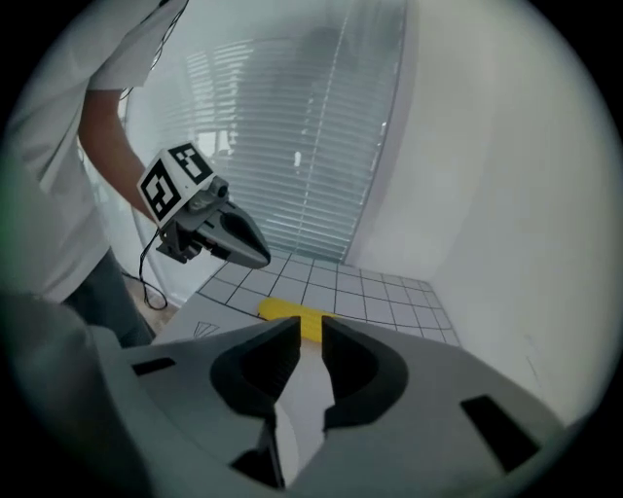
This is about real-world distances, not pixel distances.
What is the distance between the spot at pixel (x=416, y=317) and the spot at pixel (x=305, y=245), measured point to point? Tell me briefly.
The distance is about 35.1 centimeters.
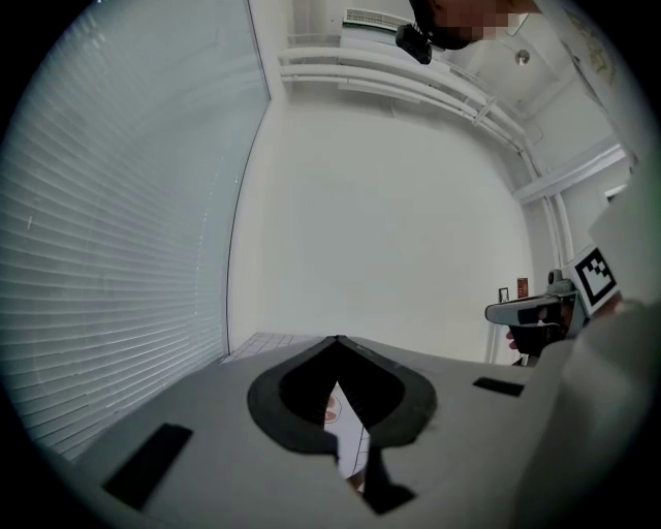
What is the distance between the spot at pixel (x=355, y=168) and the spot at pixel (x=232, y=177), measured point to point? Tell me briefly.
The distance is about 79.1 centimeters.
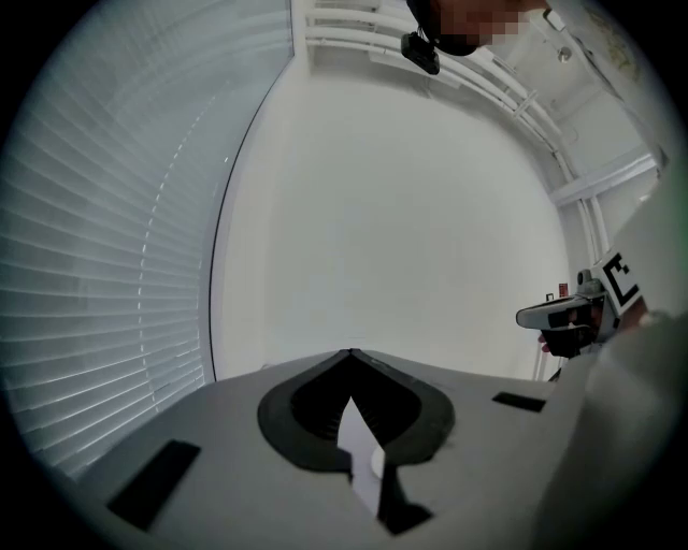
What is the distance between the spot at pixel (x=221, y=210) and the spot at pixel (x=483, y=234), measured point to point? Tell me briefly.
The distance is about 111.5 centimeters.
